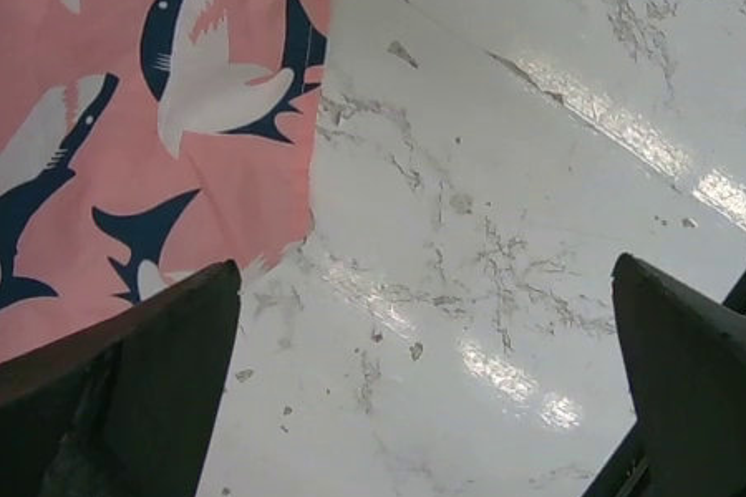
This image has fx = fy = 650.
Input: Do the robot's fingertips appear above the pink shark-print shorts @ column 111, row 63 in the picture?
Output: no
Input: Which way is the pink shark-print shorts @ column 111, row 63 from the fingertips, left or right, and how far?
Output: left by 14.6 cm
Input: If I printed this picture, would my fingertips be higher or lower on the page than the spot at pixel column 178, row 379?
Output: higher
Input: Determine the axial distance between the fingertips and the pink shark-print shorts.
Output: 15.4 cm
